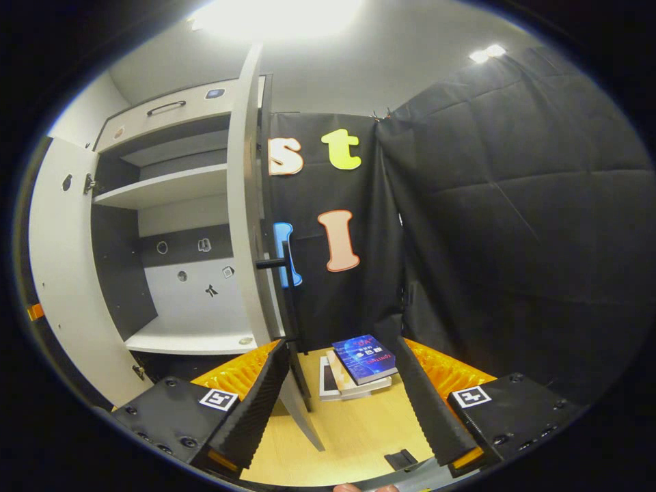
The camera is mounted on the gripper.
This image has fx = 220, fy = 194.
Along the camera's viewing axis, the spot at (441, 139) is 65.8 centimeters out.
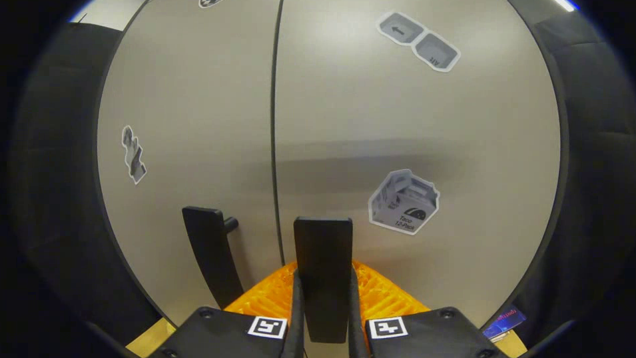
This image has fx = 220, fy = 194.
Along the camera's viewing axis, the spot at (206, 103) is 13.5 centimeters out.
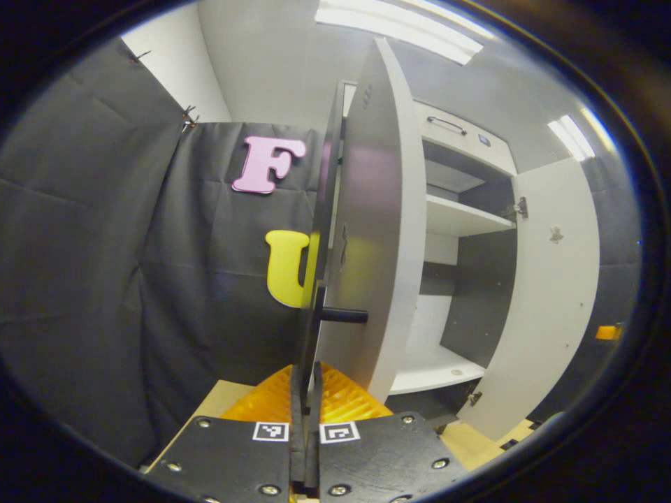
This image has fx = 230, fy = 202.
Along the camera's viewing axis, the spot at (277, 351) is 78.7 centimeters out.
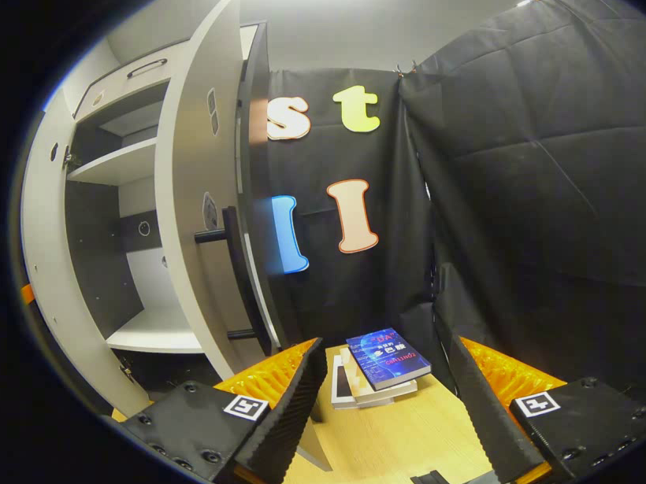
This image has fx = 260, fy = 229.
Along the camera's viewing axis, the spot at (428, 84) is 75.2 centimeters out.
